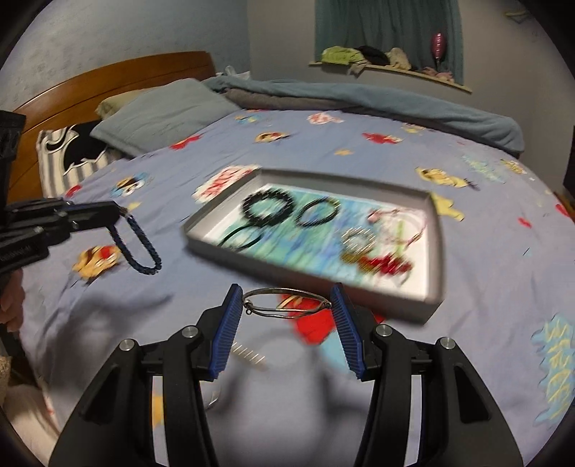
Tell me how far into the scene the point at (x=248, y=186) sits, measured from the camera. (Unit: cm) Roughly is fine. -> 37 cm.
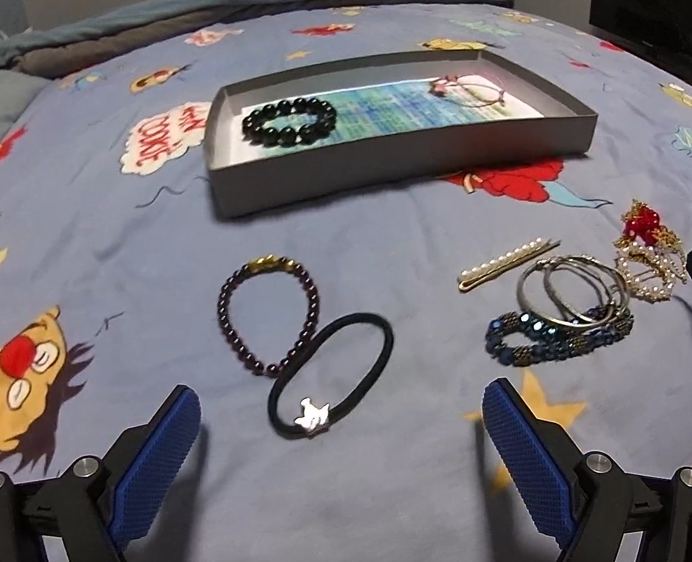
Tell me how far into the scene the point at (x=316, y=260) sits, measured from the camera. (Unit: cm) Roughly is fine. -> 19 cm.
